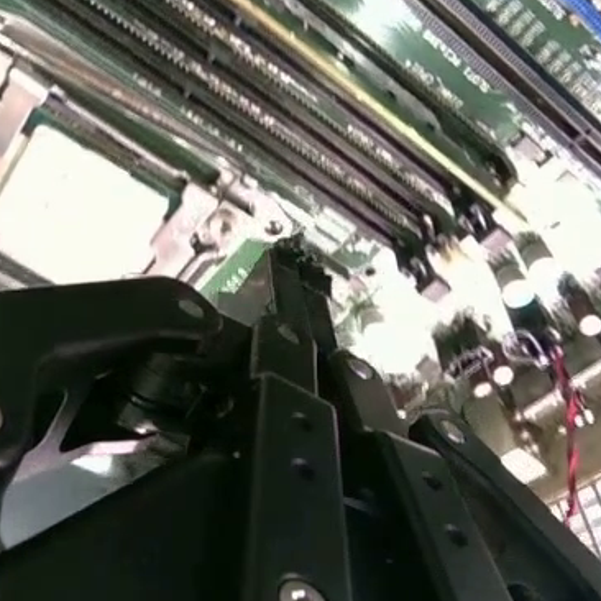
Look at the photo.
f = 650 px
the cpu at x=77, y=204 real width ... 0.042 m
